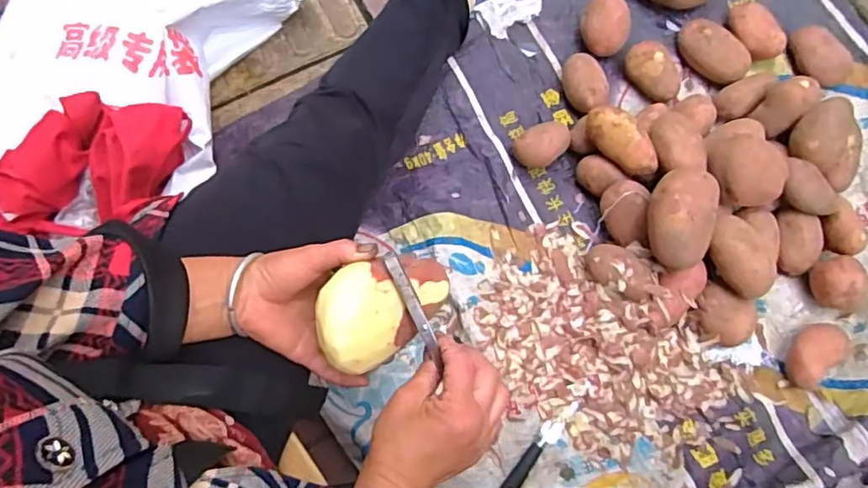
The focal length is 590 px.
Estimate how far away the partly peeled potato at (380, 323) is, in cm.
48.4
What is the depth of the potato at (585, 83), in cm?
88.0
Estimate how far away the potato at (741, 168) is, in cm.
78.2
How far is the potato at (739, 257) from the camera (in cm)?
76.3
